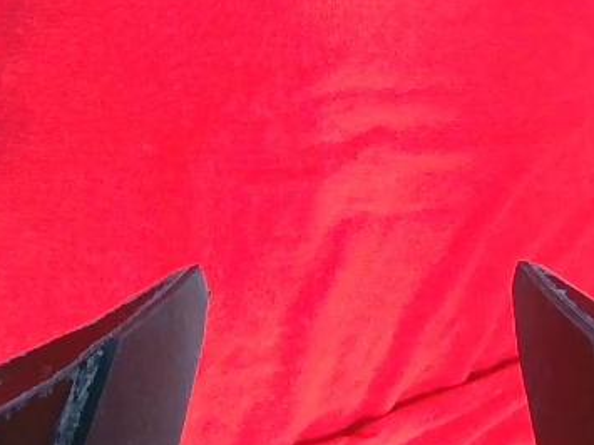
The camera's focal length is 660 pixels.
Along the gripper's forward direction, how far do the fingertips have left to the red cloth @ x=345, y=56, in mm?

Only counting the approach direction, the red cloth @ x=345, y=56 is forward of the fingertip plane by 118 millimetres.

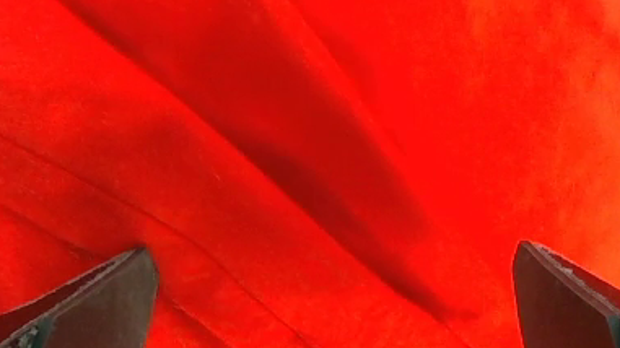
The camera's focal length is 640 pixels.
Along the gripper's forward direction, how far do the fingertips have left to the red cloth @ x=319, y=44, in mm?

Only counting the approach direction, the red cloth @ x=319, y=44 is forward of the fingertip plane by 49 millimetres.

